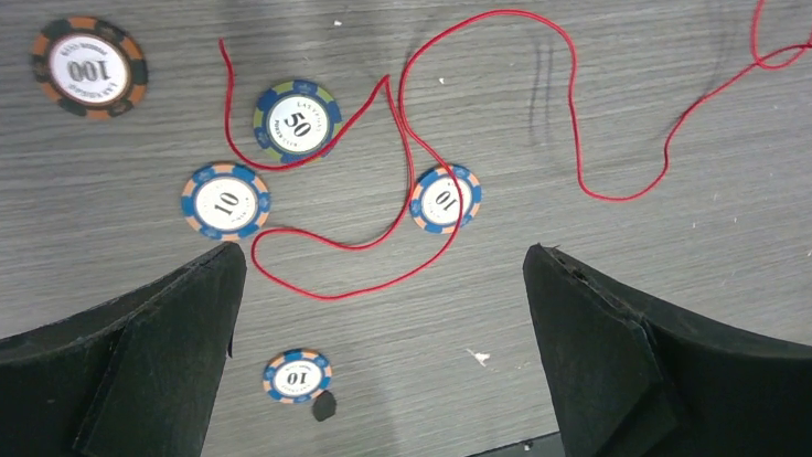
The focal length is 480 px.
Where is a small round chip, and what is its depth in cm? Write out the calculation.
Location: (86, 60)
Edges: (68, 111), (110, 25)
Apparent size = √((110 − 68)² + (111 − 25)²) = 96 px
True size ≈ 4.0 cm
Distance = focal length × true size ÷ apparent size = 480 × 4.0 ÷ 96 = 20.0 cm
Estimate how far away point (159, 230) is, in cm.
22.5
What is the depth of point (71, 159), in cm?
20.2
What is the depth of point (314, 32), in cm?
20.6
